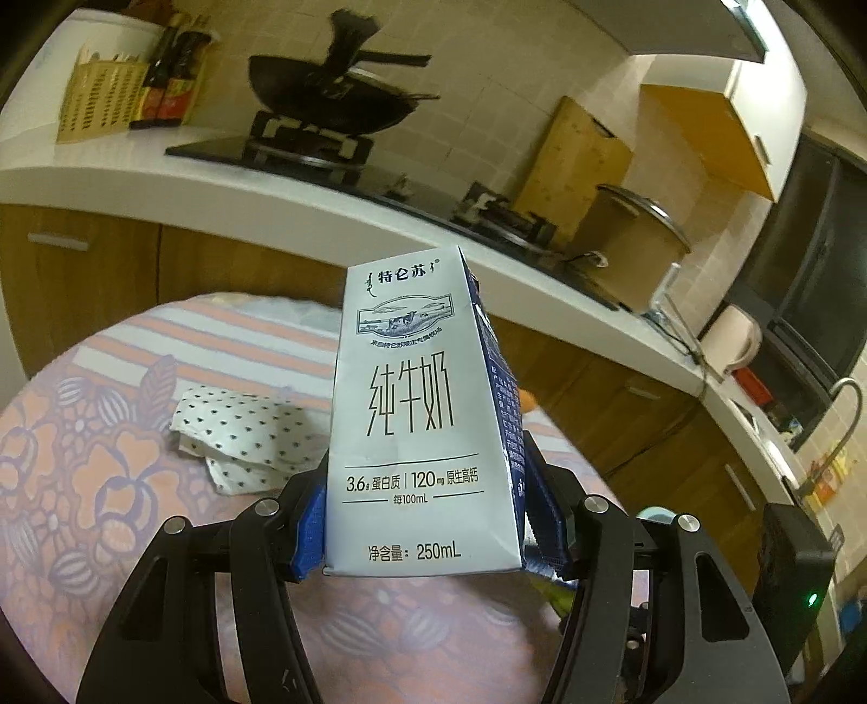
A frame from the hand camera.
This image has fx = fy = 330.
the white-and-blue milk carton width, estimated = 61 millimetres
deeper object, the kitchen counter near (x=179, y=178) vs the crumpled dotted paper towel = the kitchen counter
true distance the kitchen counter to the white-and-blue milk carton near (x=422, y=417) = 306 millimetres
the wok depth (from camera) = 343 millimetres
